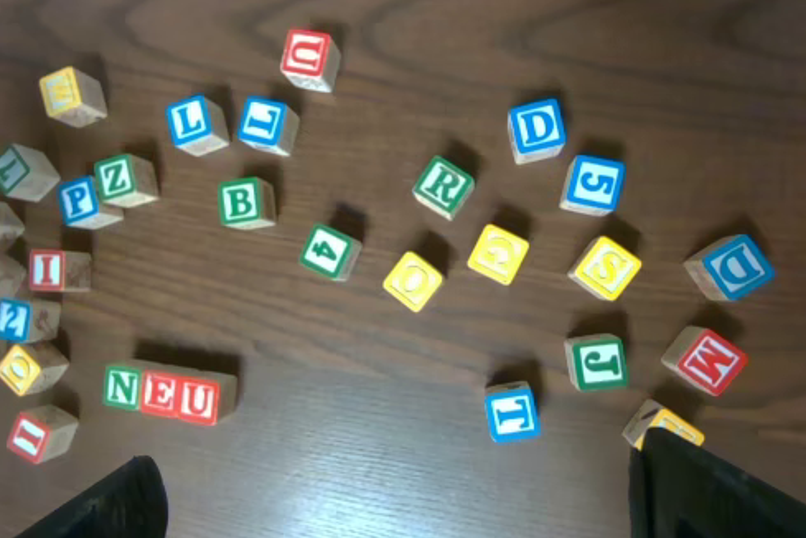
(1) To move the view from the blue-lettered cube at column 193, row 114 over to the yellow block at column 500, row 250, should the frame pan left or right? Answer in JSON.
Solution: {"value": "right"}
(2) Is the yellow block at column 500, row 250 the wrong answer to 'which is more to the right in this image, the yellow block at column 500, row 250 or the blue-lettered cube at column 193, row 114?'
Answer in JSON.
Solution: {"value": "no"}
